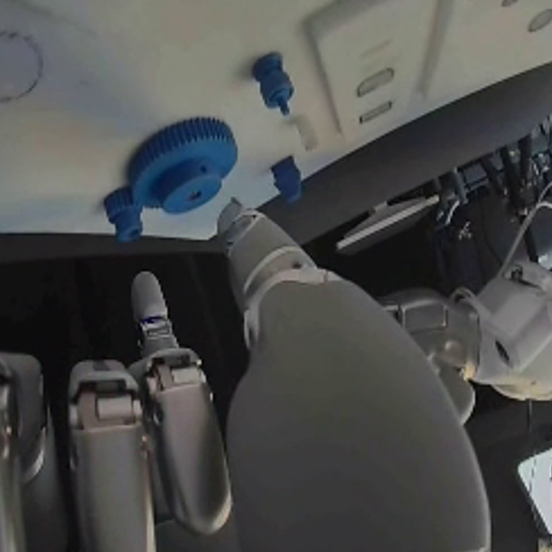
dist the surface at (354,150) to the gear @ (186,164):
17.9 centimetres
the surface at (446,53) camera range:
15.3 centimetres
lens-to-surface at (238,102) distance:
14.5 centimetres
front-most of the surface at (204,3), the surface at (109,161):
the surface at (204,3)
the surface at (354,150) depth beyond the gear @ (186,164):
12.7 centimetres
distance from camera to the surface at (254,78):
12.9 centimetres
